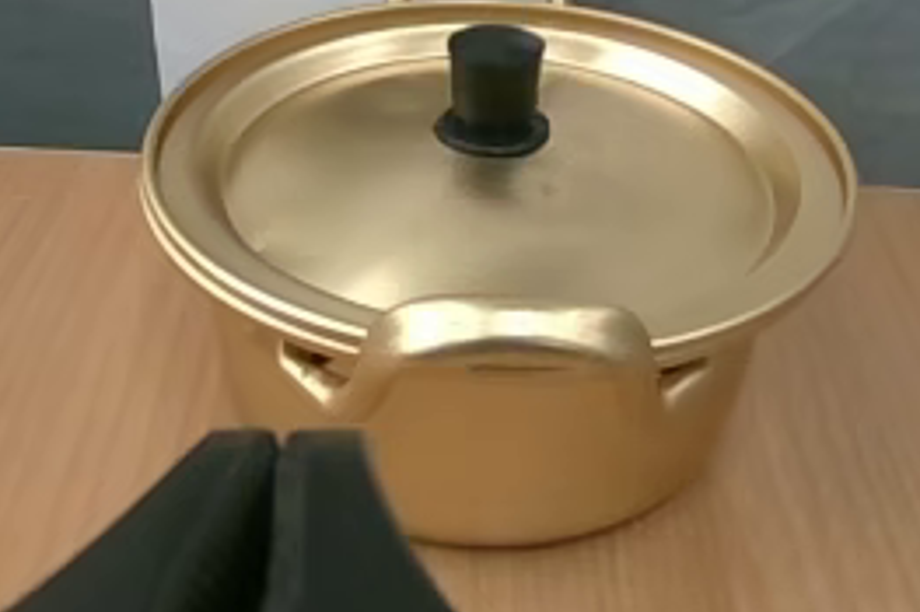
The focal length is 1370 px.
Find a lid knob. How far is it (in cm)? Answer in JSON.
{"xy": [491, 117], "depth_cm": 32.3}
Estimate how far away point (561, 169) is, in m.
0.322
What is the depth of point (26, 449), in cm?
33.7
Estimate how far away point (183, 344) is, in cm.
37.6
